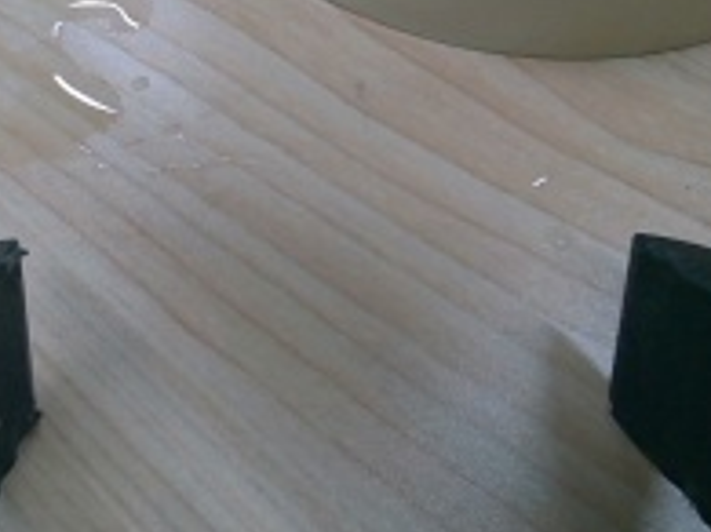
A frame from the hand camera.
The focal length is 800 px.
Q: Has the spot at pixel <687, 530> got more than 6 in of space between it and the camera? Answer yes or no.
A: no
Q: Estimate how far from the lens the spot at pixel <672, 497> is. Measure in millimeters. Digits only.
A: 104
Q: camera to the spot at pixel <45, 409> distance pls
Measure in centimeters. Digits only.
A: 9.9
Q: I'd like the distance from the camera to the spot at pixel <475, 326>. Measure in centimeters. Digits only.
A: 11.1
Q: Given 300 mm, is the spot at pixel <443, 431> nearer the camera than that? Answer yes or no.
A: yes
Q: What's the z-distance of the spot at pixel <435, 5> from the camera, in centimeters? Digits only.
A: 12.8
